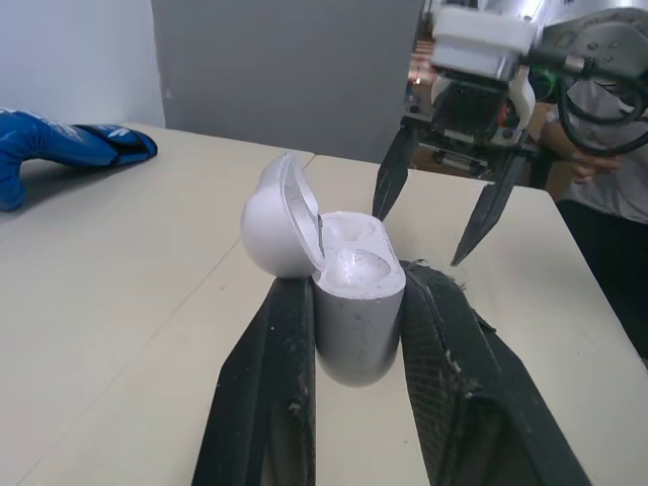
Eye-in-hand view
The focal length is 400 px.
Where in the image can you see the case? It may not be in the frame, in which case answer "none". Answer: x=354, y=325
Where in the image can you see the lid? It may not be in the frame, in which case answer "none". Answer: x=273, y=229
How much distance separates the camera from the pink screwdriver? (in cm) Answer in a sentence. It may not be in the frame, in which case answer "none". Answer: none
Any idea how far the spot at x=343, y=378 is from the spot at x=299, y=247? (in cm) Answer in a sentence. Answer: They're about 3.1 centimetres apart.
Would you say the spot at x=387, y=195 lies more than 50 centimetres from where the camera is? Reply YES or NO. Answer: NO
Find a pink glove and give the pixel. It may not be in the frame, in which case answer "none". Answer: none
